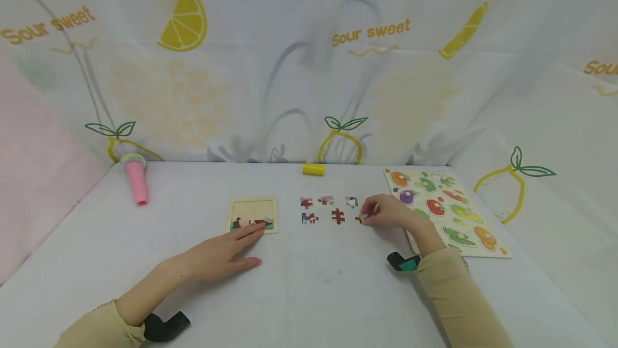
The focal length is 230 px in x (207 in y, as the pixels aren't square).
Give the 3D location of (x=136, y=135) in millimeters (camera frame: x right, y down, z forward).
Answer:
(-432, -104, 549)

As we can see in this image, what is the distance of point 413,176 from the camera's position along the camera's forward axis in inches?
25.47

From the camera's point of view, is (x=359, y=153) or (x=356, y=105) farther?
(x=359, y=153)

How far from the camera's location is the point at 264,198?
0.546 metres

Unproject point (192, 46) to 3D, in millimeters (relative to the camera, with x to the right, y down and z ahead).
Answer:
(-235, -272, 436)

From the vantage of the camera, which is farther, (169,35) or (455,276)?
(169,35)

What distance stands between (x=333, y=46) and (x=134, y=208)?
0.560 meters

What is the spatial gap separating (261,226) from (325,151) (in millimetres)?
306

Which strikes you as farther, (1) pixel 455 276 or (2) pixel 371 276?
(2) pixel 371 276

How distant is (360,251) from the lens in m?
0.462

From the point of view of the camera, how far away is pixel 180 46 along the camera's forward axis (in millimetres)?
431

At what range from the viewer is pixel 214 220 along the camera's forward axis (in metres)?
0.483

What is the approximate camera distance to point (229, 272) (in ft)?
1.202

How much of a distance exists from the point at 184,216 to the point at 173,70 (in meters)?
0.333

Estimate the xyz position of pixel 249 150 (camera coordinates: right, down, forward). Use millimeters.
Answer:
(-180, -72, 627)

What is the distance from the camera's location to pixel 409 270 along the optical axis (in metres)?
0.404

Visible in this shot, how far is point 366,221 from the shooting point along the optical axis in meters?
0.517

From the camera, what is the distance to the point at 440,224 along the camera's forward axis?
0.531 metres

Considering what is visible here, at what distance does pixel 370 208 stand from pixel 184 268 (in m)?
0.385

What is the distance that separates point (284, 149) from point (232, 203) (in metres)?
0.222

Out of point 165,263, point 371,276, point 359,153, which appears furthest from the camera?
point 359,153

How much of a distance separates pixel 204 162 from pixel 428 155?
0.651m

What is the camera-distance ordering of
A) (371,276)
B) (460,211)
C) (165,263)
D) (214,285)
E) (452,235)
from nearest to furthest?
(165,263)
(214,285)
(371,276)
(452,235)
(460,211)
